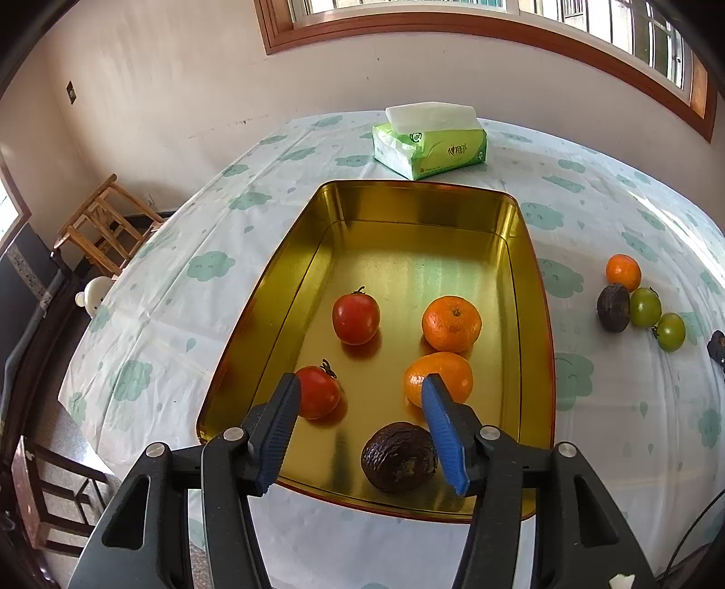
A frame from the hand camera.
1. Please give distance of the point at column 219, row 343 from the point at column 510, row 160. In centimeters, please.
around 45.0 cm
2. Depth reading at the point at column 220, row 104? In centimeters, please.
around 79.6 cm
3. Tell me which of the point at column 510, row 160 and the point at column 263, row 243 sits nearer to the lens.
the point at column 263, row 243
